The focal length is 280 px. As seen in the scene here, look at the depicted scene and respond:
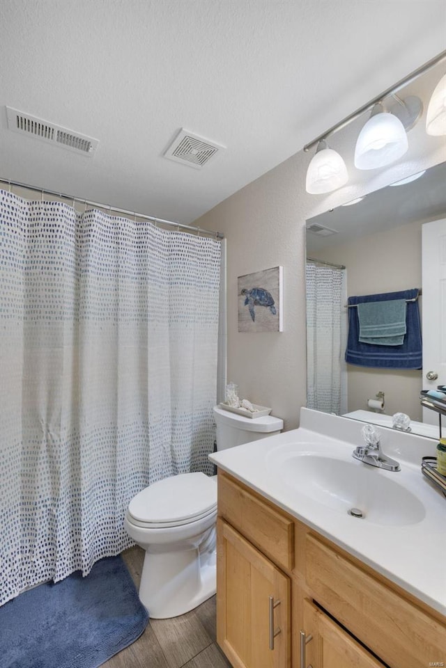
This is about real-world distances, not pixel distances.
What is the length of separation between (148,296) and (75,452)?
943mm

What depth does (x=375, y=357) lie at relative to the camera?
1.16 m

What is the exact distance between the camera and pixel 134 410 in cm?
168

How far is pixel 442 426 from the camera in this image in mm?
977

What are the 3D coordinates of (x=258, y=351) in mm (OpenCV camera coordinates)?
(218, 108, 1726)

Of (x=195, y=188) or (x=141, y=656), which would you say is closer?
(x=141, y=656)

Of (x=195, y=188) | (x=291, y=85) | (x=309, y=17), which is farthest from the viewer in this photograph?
(x=195, y=188)

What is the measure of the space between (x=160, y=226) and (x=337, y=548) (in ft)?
7.53

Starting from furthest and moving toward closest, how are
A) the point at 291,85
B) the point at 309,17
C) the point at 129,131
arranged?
the point at 129,131, the point at 291,85, the point at 309,17

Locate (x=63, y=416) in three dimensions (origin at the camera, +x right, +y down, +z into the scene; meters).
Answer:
(-0.81, 0.42, 1.44)

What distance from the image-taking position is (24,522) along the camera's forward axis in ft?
4.58

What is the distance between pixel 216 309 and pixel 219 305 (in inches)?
1.7

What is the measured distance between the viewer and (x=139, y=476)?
5.61 feet

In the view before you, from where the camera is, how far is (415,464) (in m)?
0.98

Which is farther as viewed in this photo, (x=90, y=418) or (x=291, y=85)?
(x=90, y=418)

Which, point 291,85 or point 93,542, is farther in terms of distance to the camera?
point 93,542

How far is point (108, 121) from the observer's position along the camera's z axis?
1253 mm

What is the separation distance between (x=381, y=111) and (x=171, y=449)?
6.46 ft

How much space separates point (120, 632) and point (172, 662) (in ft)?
0.84

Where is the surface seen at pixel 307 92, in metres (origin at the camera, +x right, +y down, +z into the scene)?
(0.33, -0.95, 1.12)

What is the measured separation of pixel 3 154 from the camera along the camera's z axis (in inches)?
57.3

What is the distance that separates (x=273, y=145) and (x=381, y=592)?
5.52ft

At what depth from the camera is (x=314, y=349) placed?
1.39 m
